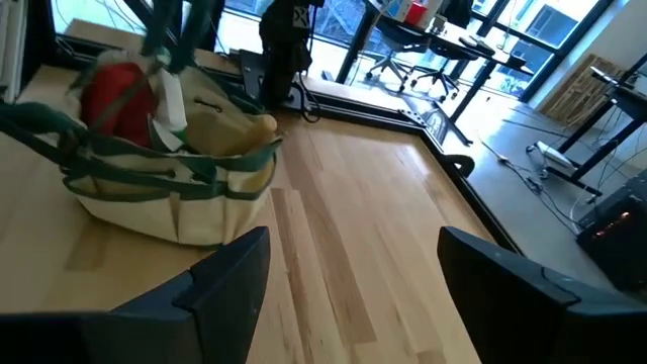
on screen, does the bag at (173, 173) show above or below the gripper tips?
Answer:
above
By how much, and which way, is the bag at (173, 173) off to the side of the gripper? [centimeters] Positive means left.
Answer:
+14
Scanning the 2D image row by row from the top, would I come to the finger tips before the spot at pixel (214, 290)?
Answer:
yes
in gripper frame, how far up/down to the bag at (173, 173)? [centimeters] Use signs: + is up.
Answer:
-3
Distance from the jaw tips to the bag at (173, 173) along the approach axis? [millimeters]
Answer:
160
